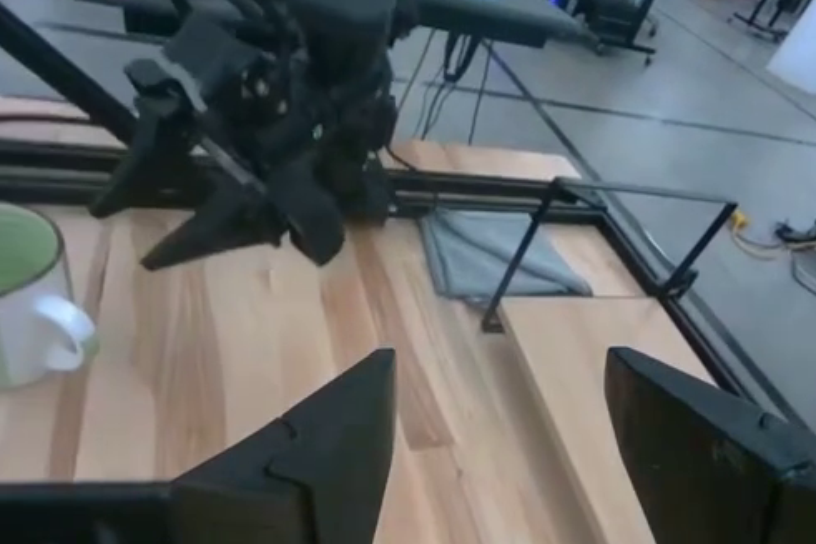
[request] Would cropping away the right half of this picture keep the mug in view?
[reply] yes
[request] To tap the handle on the edge nearest to the gripper, which edge should the gripper aim for, left or right as seen by the camera?
[reply] right
